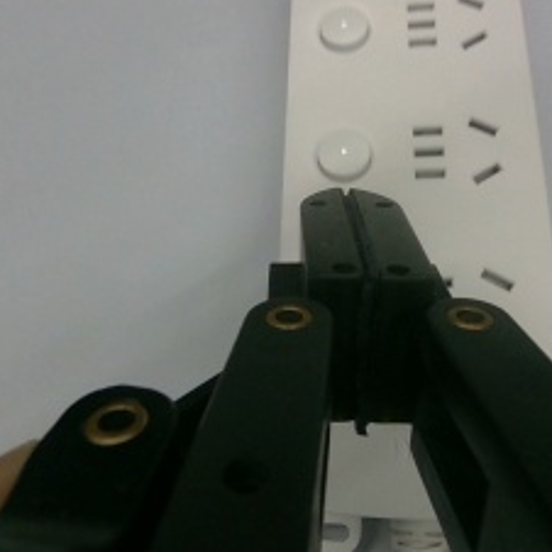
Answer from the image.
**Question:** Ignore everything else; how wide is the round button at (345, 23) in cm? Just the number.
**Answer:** 1.4

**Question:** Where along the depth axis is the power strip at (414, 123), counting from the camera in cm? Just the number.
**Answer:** 14.8

